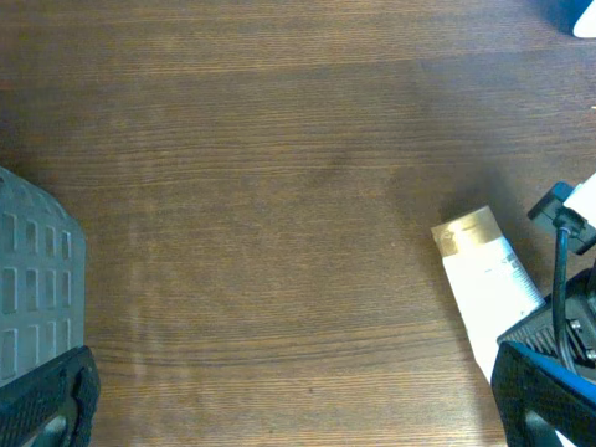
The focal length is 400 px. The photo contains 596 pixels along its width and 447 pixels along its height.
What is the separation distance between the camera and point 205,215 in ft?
1.200

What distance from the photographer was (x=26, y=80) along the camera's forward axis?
0.395m

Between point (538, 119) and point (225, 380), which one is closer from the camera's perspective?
point (225, 380)

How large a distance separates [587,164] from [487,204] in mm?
100

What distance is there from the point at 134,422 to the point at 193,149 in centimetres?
24.4

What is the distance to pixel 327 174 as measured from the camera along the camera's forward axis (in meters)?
0.368

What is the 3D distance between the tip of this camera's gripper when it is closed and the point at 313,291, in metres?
0.257

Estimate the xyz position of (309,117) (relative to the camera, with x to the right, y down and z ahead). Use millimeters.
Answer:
(11, -99, 377)

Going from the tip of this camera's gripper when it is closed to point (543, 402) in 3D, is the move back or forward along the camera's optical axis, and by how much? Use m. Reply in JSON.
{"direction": "back", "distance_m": 0.019}

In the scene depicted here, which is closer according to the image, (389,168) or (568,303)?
(568,303)

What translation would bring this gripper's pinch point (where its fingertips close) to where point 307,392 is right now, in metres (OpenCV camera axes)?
(0.009, 0.108, 0.242)

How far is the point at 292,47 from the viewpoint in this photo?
39.0 centimetres

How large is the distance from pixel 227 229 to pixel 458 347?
22.3 cm

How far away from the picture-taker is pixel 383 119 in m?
0.374

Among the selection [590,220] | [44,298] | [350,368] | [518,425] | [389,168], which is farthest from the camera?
[389,168]

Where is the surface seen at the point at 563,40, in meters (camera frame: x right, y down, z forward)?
(0.253, -0.175, 0.380)

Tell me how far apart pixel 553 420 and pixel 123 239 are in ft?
1.172

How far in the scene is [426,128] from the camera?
1.217 feet

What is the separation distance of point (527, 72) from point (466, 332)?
0.814ft

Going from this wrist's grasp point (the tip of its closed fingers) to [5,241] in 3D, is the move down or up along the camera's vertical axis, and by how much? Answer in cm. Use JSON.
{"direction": "up", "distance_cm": 2.3}

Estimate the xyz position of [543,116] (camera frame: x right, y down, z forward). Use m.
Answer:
(0.226, -0.099, 0.369)

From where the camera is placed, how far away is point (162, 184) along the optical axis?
1.221 feet

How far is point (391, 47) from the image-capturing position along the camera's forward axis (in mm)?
386

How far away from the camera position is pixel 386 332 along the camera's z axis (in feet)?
1.124

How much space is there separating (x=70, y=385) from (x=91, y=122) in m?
0.361

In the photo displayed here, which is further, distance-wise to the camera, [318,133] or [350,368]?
[318,133]

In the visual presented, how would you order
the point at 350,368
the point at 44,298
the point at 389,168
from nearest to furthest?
the point at 44,298, the point at 350,368, the point at 389,168
